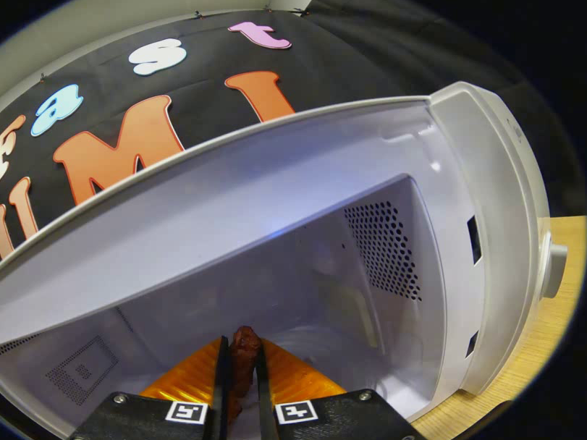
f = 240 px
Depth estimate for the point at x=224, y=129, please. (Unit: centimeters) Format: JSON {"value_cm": 48.9}
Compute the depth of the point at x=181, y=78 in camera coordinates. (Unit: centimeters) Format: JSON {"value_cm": 46.4}
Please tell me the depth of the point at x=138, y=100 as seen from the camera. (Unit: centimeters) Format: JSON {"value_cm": 42.5}
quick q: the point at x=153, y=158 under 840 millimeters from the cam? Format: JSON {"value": true}
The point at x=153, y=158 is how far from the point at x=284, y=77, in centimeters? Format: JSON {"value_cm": 44.6}
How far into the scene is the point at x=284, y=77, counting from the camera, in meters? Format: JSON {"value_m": 0.555}
